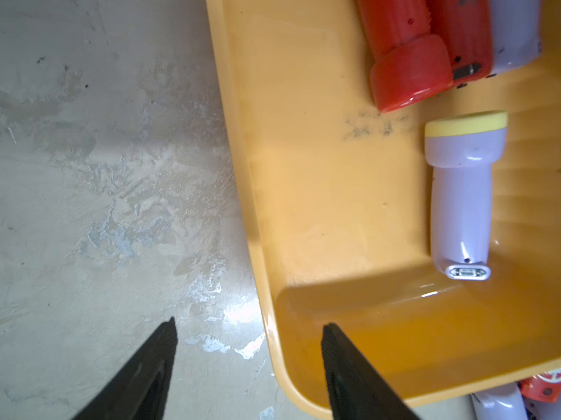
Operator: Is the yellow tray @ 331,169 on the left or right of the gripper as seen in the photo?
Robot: Right.
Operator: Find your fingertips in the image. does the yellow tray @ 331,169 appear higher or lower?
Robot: Higher.
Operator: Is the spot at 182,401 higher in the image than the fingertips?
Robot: No.
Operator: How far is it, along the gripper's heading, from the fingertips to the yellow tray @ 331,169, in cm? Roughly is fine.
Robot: 13 centimeters.
